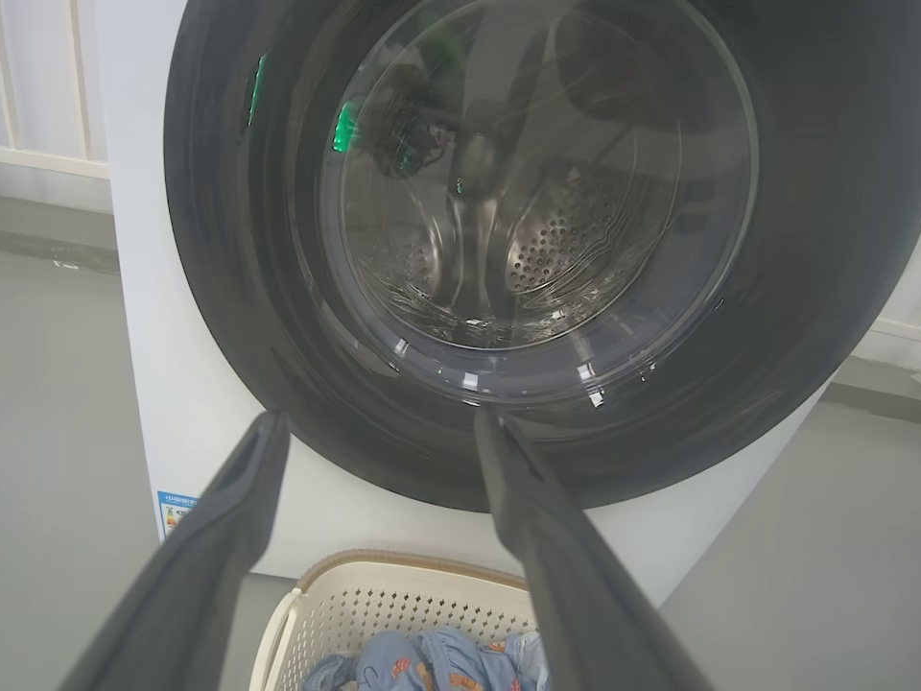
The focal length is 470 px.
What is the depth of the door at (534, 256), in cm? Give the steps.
Physical span ~ 48.6 cm
Edge pixels: (179, 256), (909, 256)
Span in pixels = 909 - 179 = 730 px
Distance = focal length * physical span / span in pixels = 470 * 48.6 / 730 = 31.3 cm
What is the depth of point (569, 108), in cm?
32.1
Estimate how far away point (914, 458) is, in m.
1.118
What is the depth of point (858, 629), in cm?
65.6
